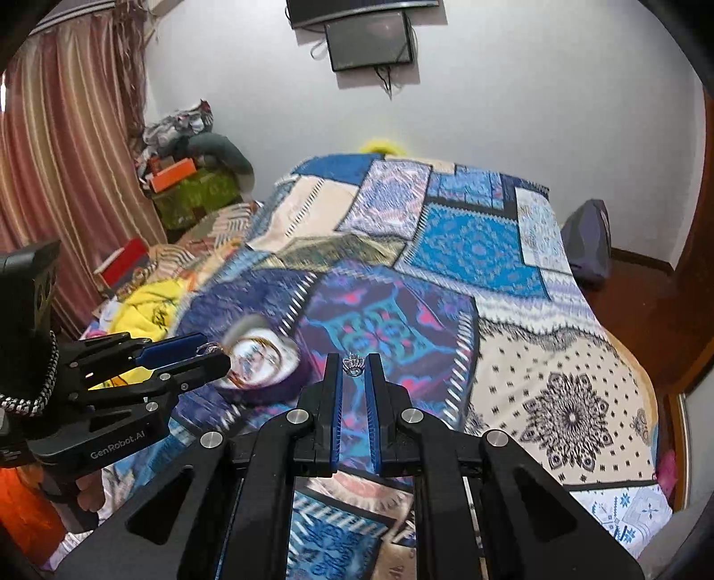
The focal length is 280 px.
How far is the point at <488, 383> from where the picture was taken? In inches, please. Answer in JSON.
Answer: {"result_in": 9.0}
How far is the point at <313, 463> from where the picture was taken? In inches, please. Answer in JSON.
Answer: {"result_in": 2.5}
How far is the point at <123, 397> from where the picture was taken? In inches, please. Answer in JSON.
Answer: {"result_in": 3.9}
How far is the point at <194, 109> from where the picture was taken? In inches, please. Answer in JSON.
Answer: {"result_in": 48.8}
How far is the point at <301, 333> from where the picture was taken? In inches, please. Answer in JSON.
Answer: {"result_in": 12.3}
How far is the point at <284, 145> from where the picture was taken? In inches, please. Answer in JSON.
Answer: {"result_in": 57.3}
